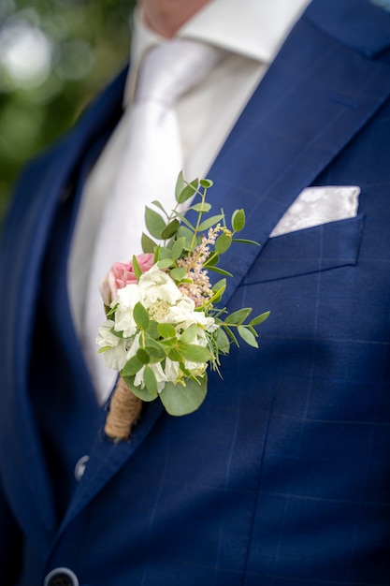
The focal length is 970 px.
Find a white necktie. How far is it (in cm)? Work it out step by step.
Location: (142, 174)
Edge pixels: (100, 399), (184, 39)
Apparent size = sqrt((184 - 100)^2 + (399 - 39)^2) = 370 px
Physical size: about 29.0 cm
Distance from the camera = focal length * physical size / apparent size = 970 * 29.0 / 370 = 76.0 cm
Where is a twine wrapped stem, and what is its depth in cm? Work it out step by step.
Location: (122, 412)
Edge pixels: (117, 441), (123, 380)
Apparent size = sqrt((123 - 117)^2 + (441 - 380)^2) = 61 px
Physical size: about 4.0 cm
Distance from the camera = focal length * physical size / apparent size = 970 * 4.0 / 61 = 63.6 cm
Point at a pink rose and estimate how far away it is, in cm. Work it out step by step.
Location: (122, 276)
Edge pixels: (101, 295), (151, 253)
Apparent size = sqrt((151 - 101)^2 + (295 - 253)^2) = 65 px
Physical size: about 3.6 cm
Distance from the camera = focal length * physical size / apparent size = 970 * 3.6 / 65 = 53.7 cm
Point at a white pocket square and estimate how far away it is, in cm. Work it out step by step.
Location: (319, 208)
Edge pixels: (269, 235), (359, 192)
Apparent size = sqrt((359 - 269)^2 + (235 - 192)^2) = 100 px
Physical size: about 6.7 cm
Distance from the camera = focal length * physical size / apparent size = 970 * 6.7 / 100 = 65.0 cm
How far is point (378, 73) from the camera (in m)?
0.688
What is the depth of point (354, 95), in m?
0.684
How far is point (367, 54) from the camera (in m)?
0.700
